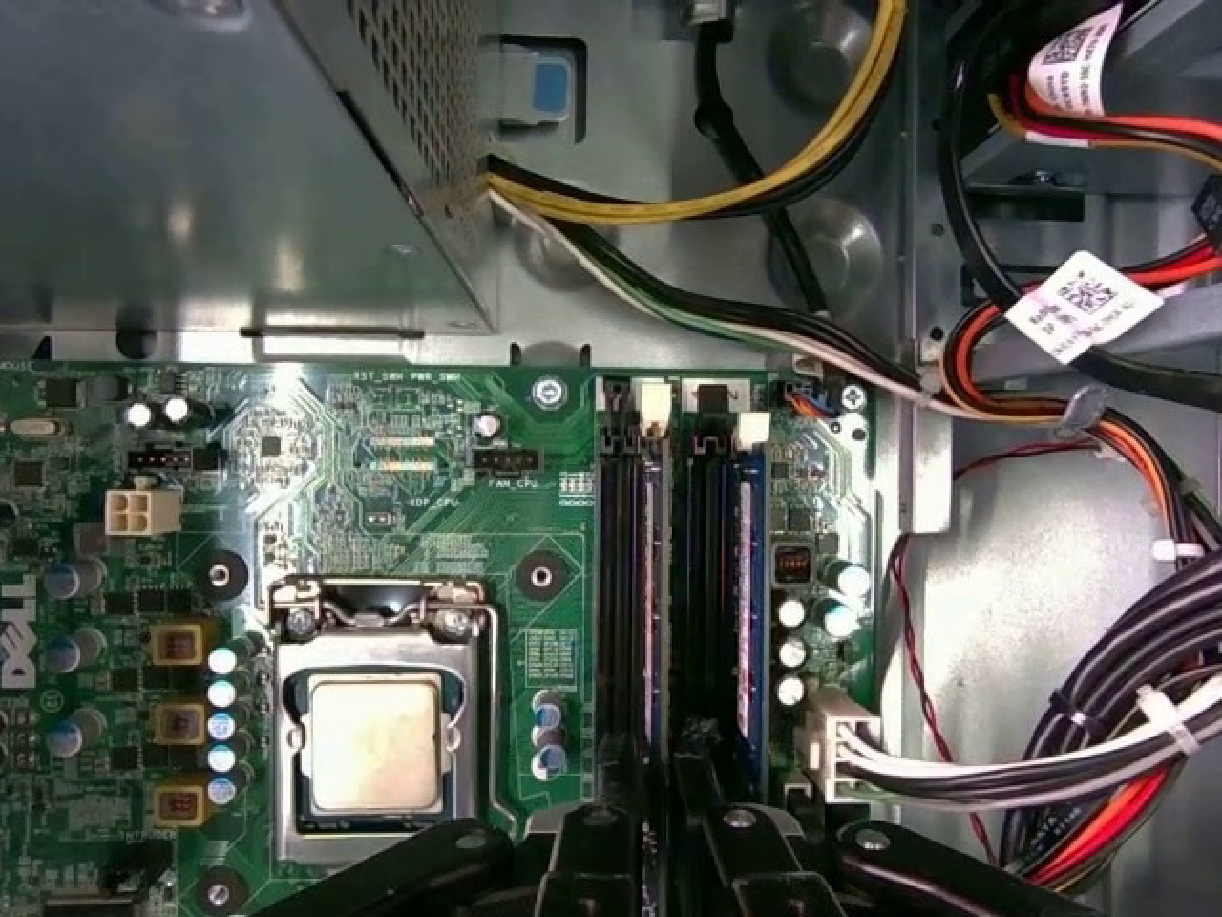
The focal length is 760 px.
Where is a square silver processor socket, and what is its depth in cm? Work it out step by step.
Location: (371, 755)
Edges: (373, 673), (373, 814)
Span in pixels = 814 - 673 = 141 px
Real span ≈ 3.3 cm
Distance = focal length × real span / span in pixels = 760 × 3.3 / 141 = 17.8 cm
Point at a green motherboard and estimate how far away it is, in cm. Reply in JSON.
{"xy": [260, 562], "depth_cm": 17.6}
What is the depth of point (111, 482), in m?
0.175
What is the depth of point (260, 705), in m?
0.174
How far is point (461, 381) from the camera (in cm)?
17.8
